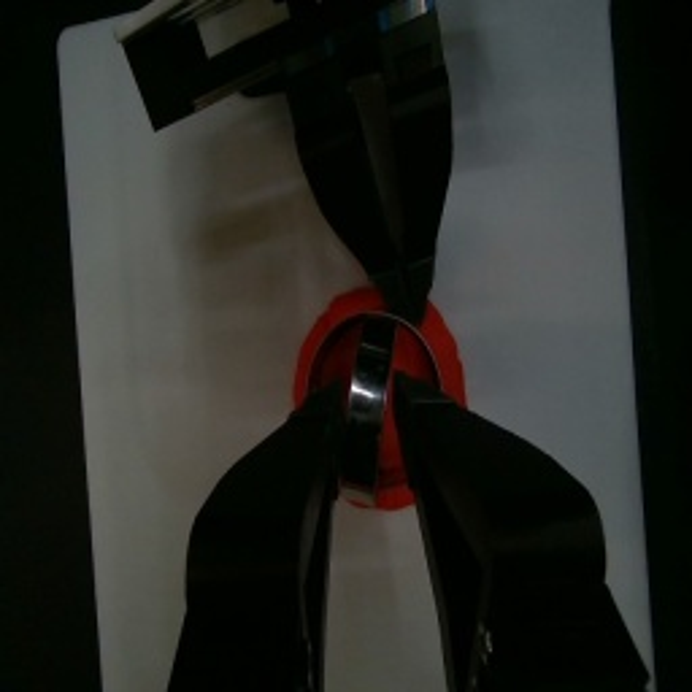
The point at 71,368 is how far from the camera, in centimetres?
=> Approximately 22.0 cm
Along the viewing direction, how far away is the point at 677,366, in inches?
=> Approximately 7.0 in
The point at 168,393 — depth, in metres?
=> Approximately 0.212 m
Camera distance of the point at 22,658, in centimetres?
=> Approximately 22.5 cm
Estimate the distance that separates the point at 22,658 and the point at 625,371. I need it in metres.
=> Approximately 0.318 m
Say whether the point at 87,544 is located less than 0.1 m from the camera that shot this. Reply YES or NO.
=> NO
